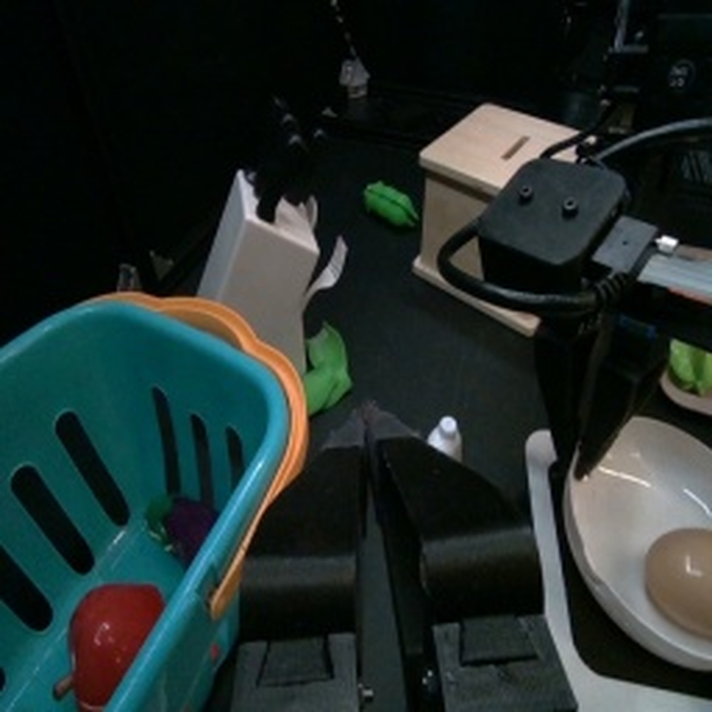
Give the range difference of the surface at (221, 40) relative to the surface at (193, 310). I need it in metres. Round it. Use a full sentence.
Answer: The extra depth of the surface at (221, 40) over the surface at (193, 310) is 0.30 m.
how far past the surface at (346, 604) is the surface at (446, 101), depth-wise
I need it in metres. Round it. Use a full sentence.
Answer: Along the depth axis, the surface at (446, 101) lies beyond the surface at (346, 604) by 0.88 m.
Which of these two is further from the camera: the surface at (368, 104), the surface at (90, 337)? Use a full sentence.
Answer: Given the surface at (368, 104) and the surface at (90, 337), the farther one from the lens is the surface at (368, 104).
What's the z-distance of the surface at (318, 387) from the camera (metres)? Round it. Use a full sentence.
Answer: The surface at (318, 387) is at a depth of 0.43 m.
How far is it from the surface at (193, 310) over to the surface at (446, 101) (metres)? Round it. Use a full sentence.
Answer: A string stretched from the surface at (193, 310) to the surface at (446, 101) would measure 0.82 m.
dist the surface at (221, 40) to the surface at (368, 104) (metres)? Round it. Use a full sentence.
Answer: The 3D distance between the surface at (221, 40) and the surface at (368, 104) comes to 0.42 m.
